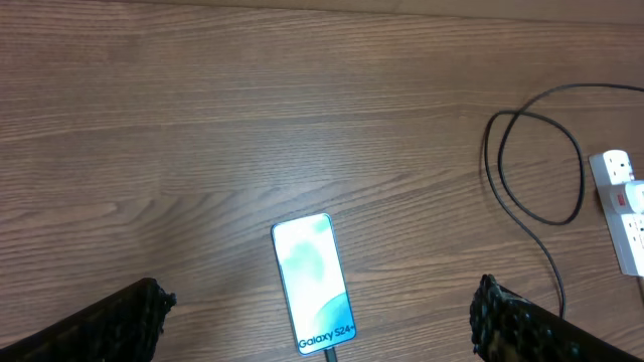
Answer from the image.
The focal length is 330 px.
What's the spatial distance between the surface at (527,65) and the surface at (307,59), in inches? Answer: My estimate is 15.5 in.
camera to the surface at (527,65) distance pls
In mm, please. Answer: The camera is 562 mm from the surface at (527,65).
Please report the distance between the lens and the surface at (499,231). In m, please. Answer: 0.490 m or so.
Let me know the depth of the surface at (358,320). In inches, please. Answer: Approximately 16.3 in.
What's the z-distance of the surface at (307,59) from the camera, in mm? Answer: The camera is 459 mm from the surface at (307,59).
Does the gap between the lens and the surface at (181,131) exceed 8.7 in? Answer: Yes.
